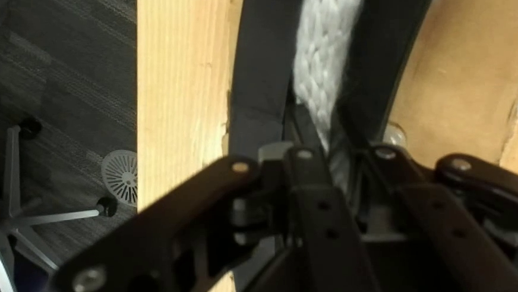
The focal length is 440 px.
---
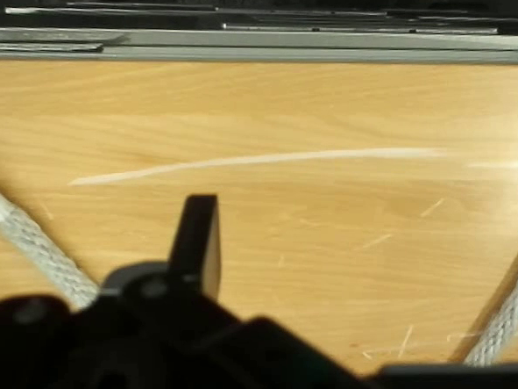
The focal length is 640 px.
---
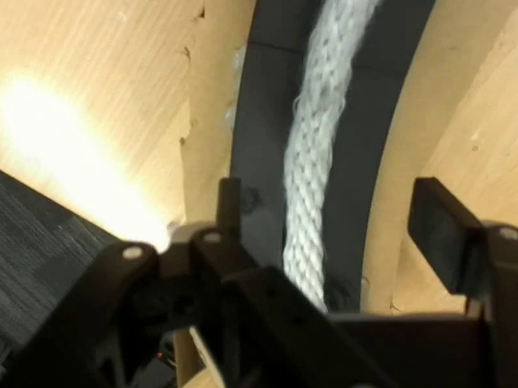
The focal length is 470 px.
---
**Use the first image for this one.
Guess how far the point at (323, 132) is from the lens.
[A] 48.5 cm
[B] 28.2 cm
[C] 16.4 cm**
C

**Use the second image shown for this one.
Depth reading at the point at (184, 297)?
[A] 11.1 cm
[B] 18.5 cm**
A

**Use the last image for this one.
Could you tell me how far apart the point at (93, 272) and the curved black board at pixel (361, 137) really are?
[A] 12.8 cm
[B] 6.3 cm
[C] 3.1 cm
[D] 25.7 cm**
A

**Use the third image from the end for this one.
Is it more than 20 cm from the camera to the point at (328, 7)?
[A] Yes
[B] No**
B

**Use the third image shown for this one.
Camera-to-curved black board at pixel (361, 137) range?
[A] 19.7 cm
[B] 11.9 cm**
A

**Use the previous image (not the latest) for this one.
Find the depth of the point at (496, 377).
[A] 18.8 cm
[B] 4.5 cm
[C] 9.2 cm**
C

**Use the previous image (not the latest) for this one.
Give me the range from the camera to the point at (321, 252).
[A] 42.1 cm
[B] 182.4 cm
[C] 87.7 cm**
A

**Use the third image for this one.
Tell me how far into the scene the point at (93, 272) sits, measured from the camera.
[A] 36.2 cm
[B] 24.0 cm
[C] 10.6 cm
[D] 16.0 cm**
C

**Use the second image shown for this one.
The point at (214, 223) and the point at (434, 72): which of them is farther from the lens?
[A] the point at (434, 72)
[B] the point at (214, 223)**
A

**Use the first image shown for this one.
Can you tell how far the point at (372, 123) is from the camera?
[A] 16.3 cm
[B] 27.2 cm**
A

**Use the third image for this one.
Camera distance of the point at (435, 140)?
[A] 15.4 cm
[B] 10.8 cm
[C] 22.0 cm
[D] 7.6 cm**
C

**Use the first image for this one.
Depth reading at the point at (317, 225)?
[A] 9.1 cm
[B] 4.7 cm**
A

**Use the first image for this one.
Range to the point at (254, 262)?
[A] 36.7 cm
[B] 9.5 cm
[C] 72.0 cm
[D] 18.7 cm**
D

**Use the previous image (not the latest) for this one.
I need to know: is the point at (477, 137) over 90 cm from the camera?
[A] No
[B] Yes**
A

